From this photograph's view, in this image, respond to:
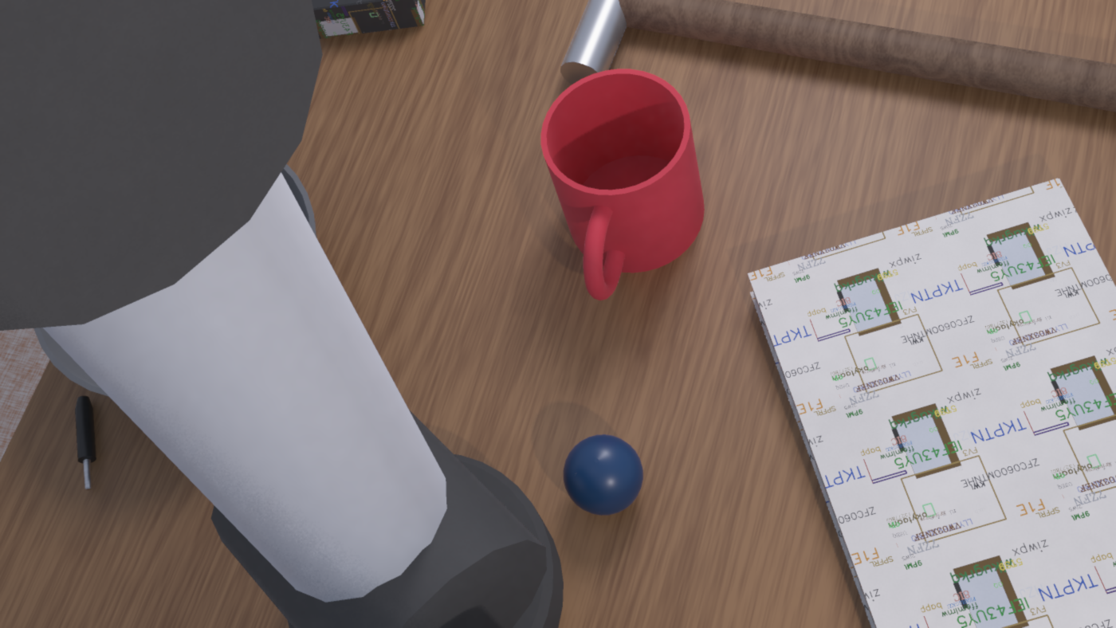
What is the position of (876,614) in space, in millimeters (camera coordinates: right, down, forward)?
(144, 137, 609)

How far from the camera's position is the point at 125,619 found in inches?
27.56

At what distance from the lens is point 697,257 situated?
0.734 m

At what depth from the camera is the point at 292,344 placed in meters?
0.388

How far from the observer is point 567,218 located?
0.723 meters

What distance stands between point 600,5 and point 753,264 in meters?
0.187

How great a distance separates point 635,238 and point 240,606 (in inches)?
11.00

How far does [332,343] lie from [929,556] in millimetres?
332

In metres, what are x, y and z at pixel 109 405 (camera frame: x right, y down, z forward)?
(-0.254, 0.052, 0.761)

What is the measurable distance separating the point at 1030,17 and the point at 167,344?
0.581 meters

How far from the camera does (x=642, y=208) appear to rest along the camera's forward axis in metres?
0.679

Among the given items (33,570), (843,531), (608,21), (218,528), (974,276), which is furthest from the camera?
(608,21)

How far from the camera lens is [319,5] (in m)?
0.829

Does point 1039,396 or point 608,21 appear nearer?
point 1039,396

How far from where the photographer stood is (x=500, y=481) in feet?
2.159

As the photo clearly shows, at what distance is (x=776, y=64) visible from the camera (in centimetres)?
78.1

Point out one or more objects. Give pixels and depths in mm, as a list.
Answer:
- mug (622, 151): 762 mm

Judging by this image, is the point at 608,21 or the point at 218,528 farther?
the point at 608,21
